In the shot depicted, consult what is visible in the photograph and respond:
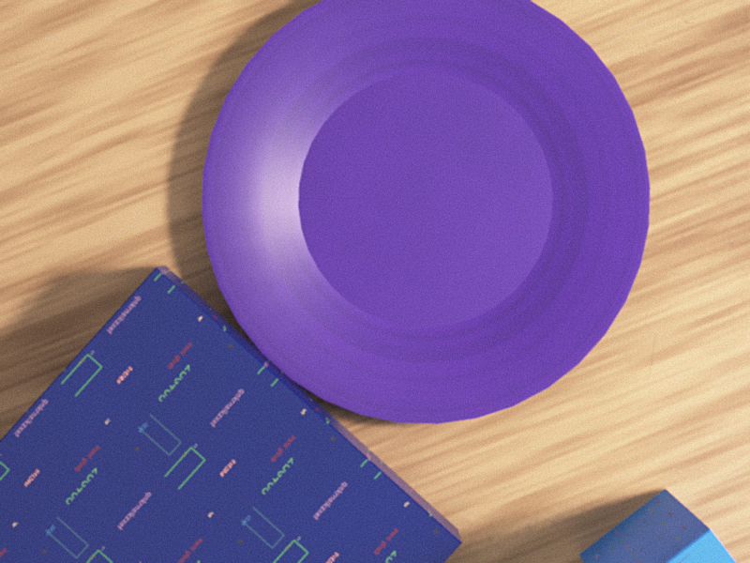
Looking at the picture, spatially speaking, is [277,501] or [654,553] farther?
[277,501]

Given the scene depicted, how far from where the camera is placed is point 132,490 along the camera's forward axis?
120.4cm

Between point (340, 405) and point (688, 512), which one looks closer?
point (688, 512)

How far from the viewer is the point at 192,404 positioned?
3.948 feet

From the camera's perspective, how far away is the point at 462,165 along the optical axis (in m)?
1.251

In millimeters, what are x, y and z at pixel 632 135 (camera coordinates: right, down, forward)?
(135, -76, 1236)

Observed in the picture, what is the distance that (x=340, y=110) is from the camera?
125.1 centimetres

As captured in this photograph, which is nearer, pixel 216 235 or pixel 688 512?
pixel 688 512

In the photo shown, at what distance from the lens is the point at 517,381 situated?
1.241 metres

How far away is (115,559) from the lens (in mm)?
1205

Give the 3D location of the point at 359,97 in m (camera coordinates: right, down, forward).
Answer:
(-0.008, -0.098, 1.250)

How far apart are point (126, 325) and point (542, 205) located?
23.0cm

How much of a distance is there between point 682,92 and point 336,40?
186 millimetres

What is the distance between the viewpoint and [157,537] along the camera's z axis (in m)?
1.205

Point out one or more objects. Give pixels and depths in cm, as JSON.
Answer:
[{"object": "plate", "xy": [426, 204], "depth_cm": 125.2}]

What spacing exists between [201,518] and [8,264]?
0.176m

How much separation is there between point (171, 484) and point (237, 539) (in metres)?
0.044

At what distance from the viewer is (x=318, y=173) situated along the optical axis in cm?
125.1
